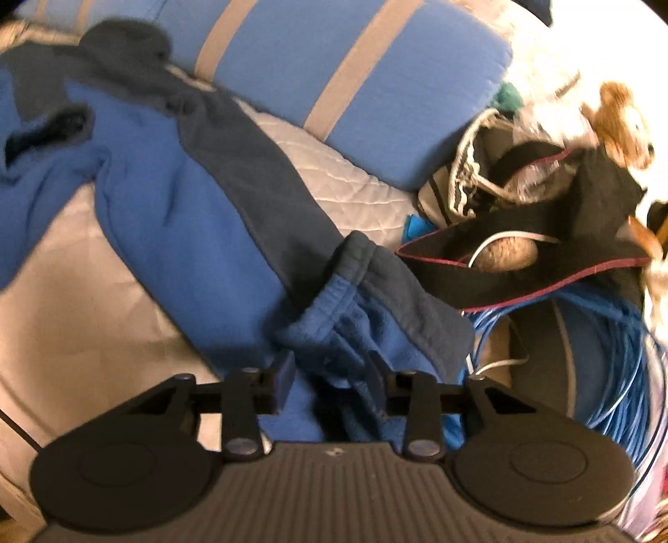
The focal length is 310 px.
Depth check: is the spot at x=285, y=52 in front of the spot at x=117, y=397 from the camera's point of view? No.
